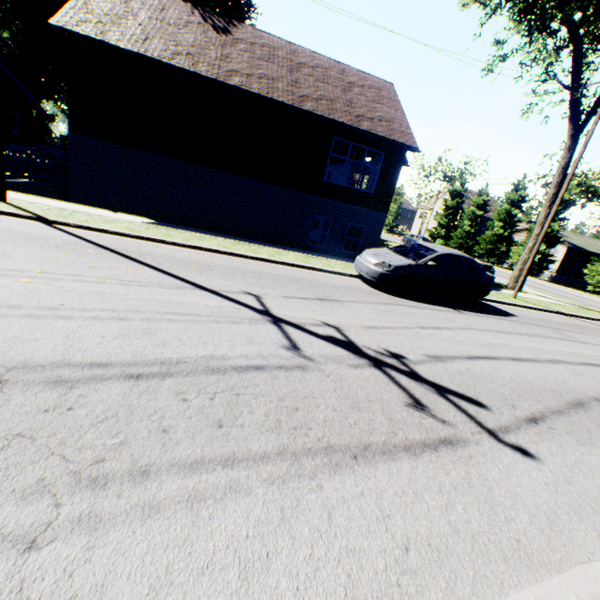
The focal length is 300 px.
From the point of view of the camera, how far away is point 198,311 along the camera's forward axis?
4652mm

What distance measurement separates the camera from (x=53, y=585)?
4.58ft

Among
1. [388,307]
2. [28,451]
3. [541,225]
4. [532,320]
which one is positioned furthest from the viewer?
[541,225]

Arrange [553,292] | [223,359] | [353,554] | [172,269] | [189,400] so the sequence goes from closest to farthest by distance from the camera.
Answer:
[353,554], [189,400], [223,359], [172,269], [553,292]

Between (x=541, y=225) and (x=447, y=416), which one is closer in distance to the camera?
(x=447, y=416)

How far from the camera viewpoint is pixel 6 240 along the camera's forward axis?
18.9ft

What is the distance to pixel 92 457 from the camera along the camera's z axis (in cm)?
202

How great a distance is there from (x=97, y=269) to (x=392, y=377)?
5330 millimetres

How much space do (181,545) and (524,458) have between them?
336 cm

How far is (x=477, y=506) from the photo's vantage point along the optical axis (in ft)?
7.93

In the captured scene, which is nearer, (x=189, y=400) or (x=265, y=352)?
(x=189, y=400)

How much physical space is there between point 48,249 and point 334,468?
6578mm

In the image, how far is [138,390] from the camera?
2.73 metres

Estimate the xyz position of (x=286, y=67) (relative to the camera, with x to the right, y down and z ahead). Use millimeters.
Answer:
(-696, -11886, 15367)

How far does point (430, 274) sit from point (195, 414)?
28.2ft

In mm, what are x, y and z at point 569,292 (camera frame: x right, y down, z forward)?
(24595, -727, 27375)

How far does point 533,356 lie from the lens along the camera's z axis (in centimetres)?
650

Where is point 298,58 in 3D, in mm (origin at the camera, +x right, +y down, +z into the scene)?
(-77, -13227, 16438)

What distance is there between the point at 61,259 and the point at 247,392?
4.82 metres

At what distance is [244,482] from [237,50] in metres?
18.6

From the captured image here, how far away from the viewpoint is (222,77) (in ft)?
42.3

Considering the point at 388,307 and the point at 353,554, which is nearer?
the point at 353,554

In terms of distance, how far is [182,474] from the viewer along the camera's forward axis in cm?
206
